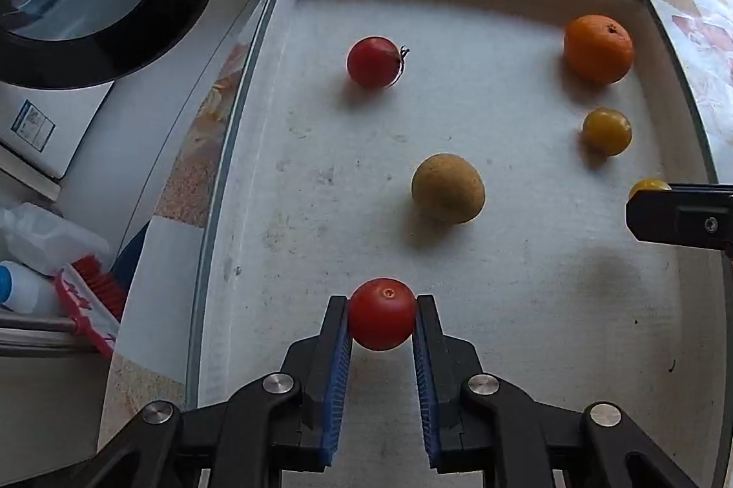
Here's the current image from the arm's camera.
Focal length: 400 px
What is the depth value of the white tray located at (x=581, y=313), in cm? 14.5 cm
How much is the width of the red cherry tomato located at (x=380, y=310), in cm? 1.9 cm
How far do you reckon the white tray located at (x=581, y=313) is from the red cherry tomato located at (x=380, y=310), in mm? 92 mm
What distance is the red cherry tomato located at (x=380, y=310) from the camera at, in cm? 10.7 cm
